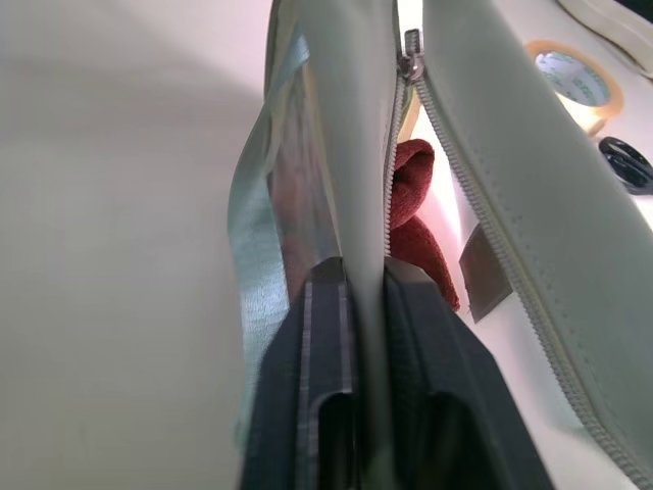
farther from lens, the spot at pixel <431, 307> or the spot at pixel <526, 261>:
spot at pixel <526, 261>
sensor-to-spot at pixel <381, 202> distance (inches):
3.3
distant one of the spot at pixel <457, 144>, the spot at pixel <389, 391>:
spot at pixel <457, 144>
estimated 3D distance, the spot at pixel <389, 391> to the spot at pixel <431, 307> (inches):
0.6
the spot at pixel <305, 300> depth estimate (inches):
2.9
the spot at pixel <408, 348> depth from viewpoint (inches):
2.5
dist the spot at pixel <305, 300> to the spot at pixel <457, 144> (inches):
2.4
